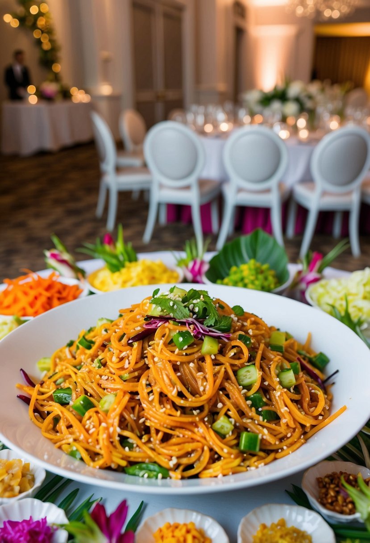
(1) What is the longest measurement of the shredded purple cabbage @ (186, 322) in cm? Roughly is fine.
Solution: Around 10 centimetres long.
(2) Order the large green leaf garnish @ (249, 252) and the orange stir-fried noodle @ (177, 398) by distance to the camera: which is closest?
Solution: It's the orange stir-fried noodle.
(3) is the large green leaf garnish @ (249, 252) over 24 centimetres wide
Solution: No
